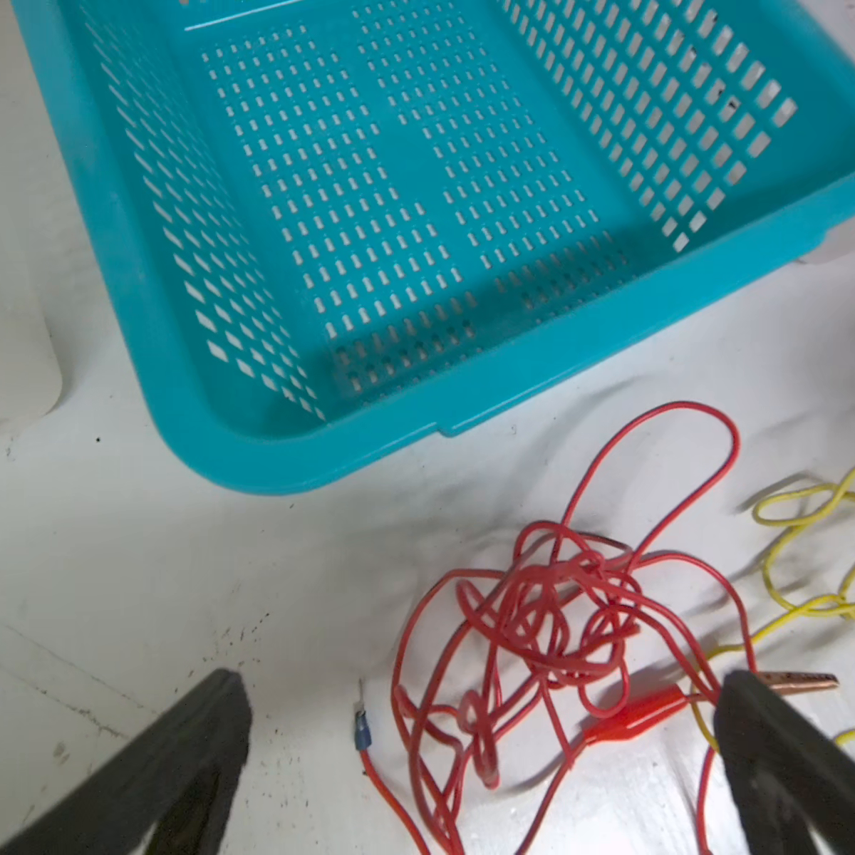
[request] How much reach is still needed along the approach axis to get level with the bare copper-coloured clip seen at [794, 677]?
a) 0.03 m
b) 0.12 m
c) 0.08 m
d) 0.05 m
[reply] c
[request] How far does the TCP still need to travel forward to reach the level of the red-sleeved alligator clip seen at [637, 714]?
a) 0.11 m
b) 0.06 m
[reply] b
[request] Which way should you move, and how far in each direction, so you point directly at the perforated teal plastic basket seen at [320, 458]?
a) right 0.04 m, then up 0.03 m
b) left 0.04 m, then down 0.03 m
c) left 0.04 m, then up 0.03 m
d) right 0.04 m, then down 0.03 m
[reply] c
[request] Work out how far left or right the bare copper-coloured clip seen at [794, 677] is from the claw.
a) right 0.14 m
b) left 0.14 m
[reply] a
[request] Would the gripper have to move left or right to meet the red-sleeved alligator clip seen at [637, 714]?
a) right
b) left
[reply] a
